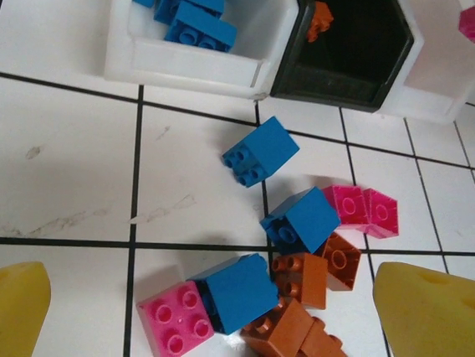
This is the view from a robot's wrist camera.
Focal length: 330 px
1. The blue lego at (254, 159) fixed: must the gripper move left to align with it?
nope
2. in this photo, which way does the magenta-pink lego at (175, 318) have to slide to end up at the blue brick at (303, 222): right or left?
right
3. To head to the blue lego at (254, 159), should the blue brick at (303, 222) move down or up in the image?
up
